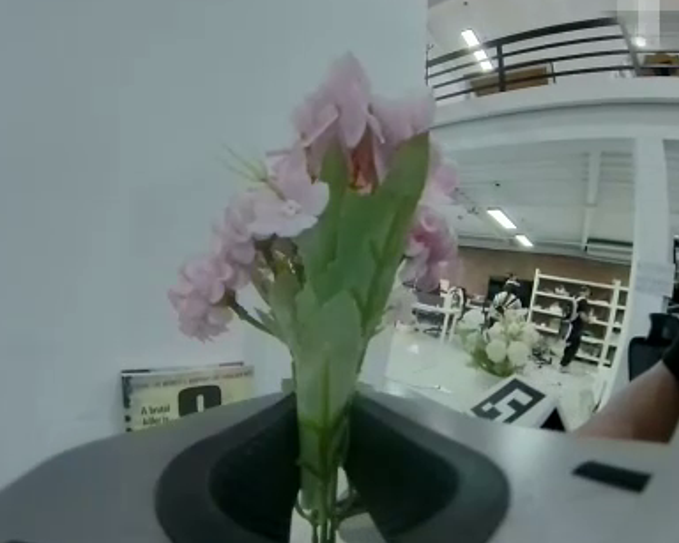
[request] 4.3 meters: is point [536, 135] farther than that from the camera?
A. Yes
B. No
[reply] B.
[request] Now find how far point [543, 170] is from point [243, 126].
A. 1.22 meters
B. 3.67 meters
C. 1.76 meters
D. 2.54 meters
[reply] B.
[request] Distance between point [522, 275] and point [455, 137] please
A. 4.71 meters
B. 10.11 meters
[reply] A.
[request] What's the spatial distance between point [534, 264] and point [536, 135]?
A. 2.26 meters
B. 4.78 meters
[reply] B.
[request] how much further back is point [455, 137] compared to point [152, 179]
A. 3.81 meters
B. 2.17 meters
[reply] B.
